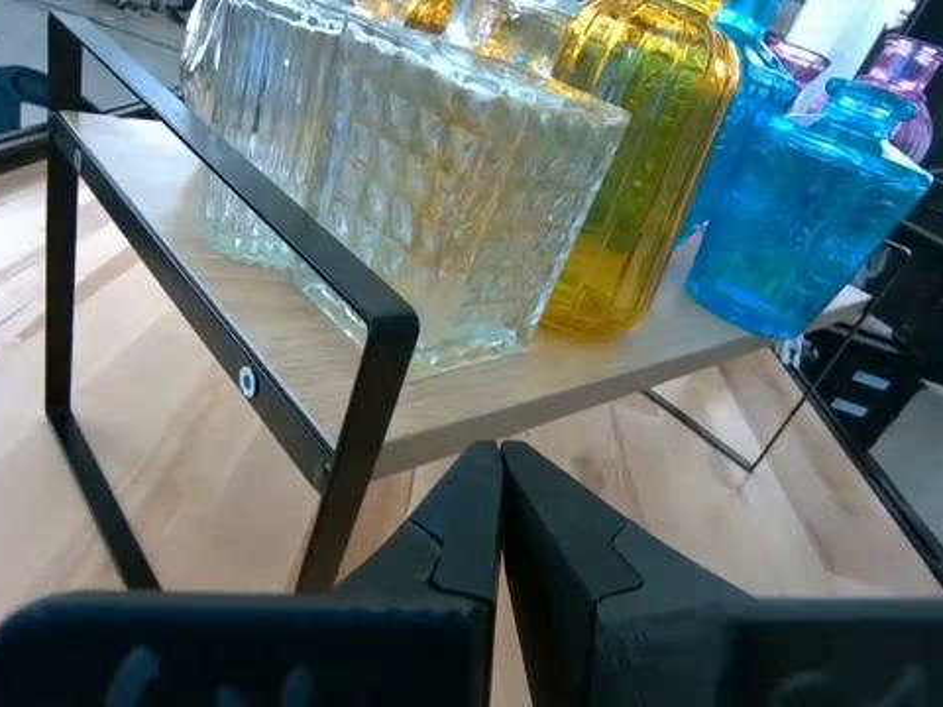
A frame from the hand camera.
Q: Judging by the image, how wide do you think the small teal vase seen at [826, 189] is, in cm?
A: 6.5
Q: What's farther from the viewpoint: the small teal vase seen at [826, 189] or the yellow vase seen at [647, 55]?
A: small teal vase
